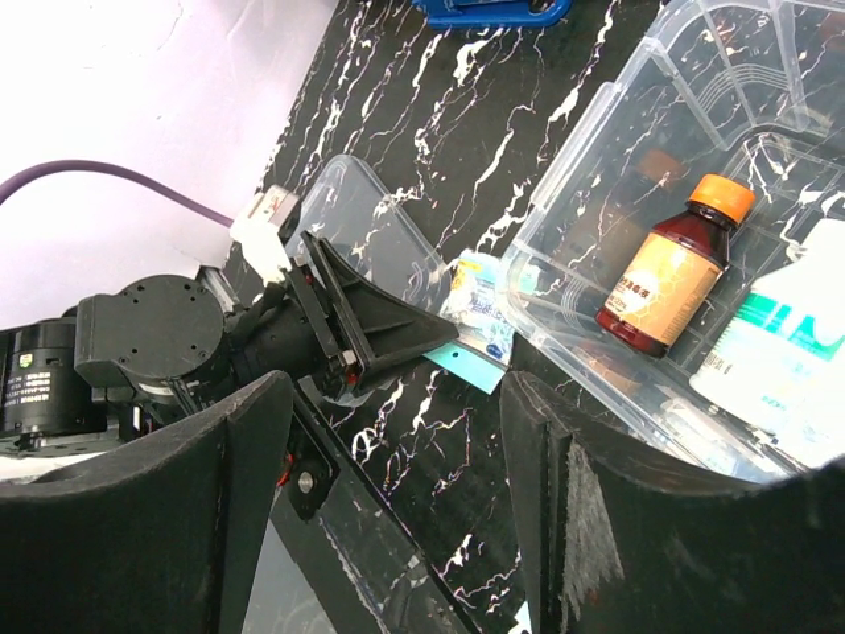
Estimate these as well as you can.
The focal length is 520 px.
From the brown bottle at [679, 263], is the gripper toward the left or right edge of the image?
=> left
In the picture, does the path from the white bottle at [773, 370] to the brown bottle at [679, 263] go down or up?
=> up
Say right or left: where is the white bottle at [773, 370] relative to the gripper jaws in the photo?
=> right
